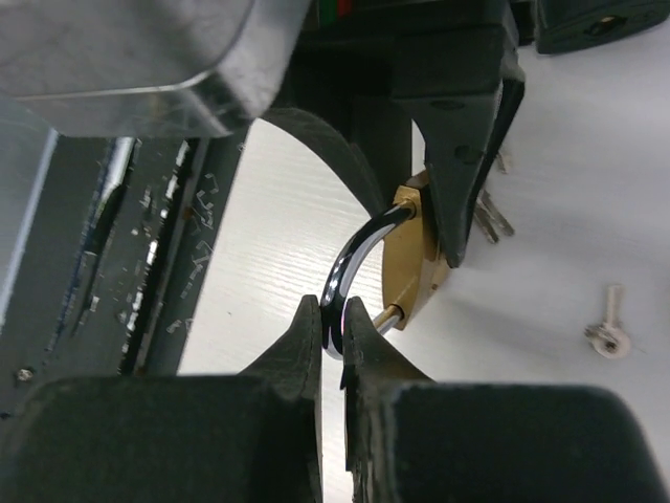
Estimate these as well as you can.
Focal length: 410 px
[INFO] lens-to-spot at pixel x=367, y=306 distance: 222 millimeters
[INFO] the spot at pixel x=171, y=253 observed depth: 288 millimeters
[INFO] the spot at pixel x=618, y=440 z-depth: 31 millimeters
